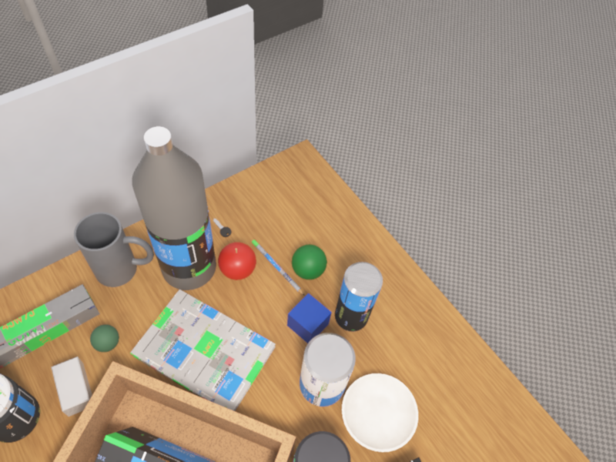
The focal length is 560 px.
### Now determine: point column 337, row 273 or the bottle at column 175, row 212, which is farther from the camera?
Point column 337, row 273

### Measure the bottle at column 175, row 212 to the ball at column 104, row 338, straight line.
23.4 centimetres

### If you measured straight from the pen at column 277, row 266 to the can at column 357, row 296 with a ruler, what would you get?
19.4 centimetres

